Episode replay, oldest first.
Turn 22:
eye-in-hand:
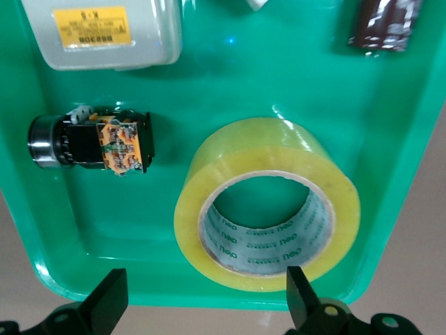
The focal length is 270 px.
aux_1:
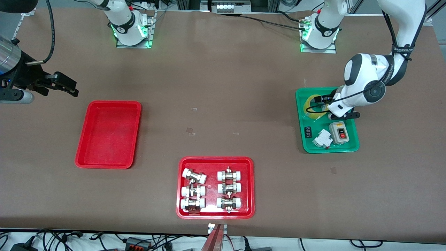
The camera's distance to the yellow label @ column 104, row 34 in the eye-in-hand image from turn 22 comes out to 4 in.
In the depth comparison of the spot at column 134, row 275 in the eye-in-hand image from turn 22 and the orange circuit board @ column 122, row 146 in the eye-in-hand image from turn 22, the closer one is the orange circuit board @ column 122, row 146 in the eye-in-hand image from turn 22.
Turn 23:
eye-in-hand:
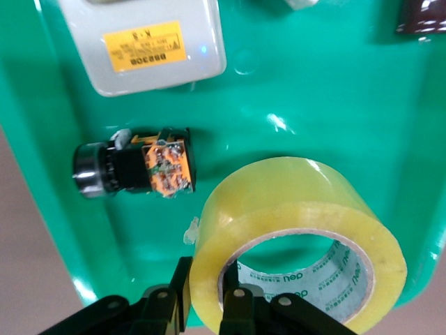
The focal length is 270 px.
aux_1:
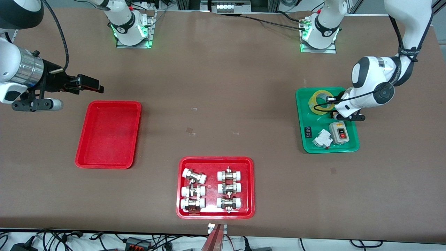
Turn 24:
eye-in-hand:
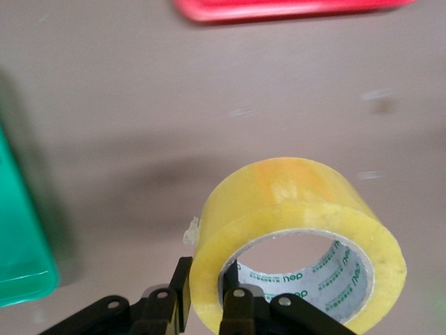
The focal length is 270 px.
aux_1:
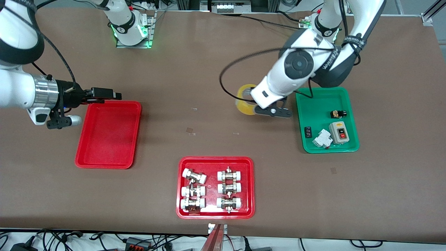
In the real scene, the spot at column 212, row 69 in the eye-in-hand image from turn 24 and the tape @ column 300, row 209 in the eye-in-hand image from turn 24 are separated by 12 in, point to point.
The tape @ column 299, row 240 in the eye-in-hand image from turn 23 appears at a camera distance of 9 in.
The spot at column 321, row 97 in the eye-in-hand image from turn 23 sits 7 in from the camera.
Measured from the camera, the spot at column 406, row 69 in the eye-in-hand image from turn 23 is 6 in away.
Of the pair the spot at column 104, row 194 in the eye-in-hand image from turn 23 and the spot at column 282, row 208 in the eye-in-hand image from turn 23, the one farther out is the spot at column 104, row 194 in the eye-in-hand image from turn 23.
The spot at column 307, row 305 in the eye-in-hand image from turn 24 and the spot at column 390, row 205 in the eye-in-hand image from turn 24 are 17 in apart.
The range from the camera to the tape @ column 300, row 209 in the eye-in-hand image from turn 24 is 4 in.
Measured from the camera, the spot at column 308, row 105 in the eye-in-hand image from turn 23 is 7 in away.
